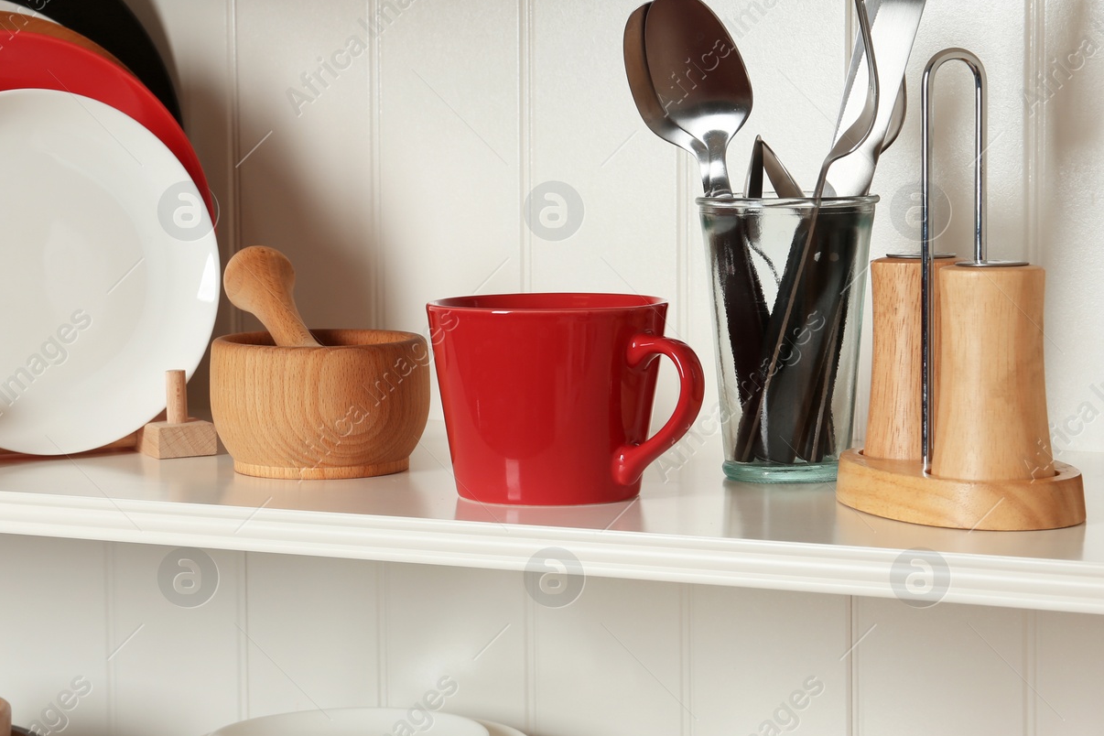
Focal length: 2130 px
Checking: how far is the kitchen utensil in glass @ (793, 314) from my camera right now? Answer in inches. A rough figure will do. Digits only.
37
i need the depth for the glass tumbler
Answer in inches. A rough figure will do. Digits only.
37
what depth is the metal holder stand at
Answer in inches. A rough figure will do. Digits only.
34
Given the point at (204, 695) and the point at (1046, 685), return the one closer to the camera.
point at (1046, 685)
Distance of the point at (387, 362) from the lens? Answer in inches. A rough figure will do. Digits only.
39
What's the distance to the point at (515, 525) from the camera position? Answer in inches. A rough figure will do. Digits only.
35
